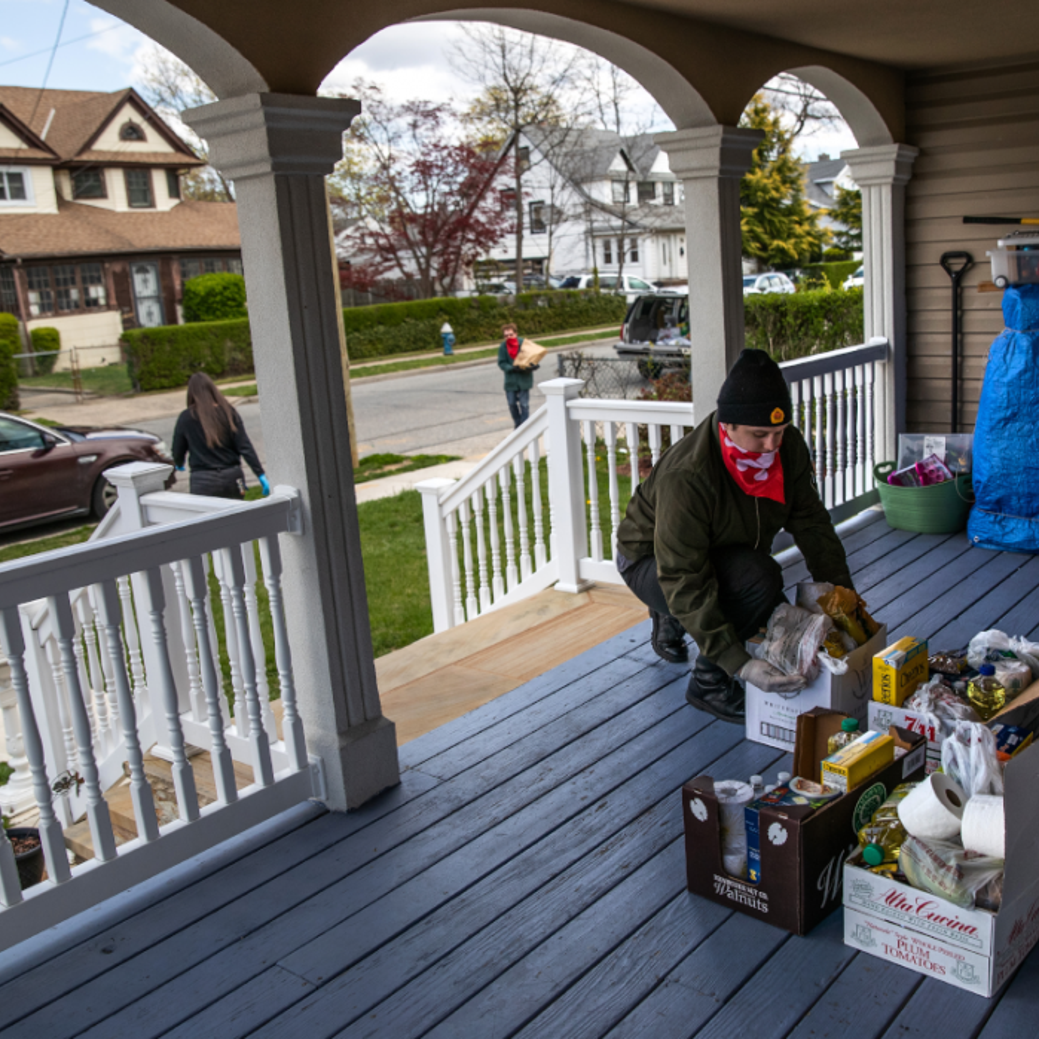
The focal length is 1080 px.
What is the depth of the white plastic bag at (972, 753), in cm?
212.1
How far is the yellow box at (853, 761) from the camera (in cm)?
239.3
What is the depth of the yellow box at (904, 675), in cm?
287.7
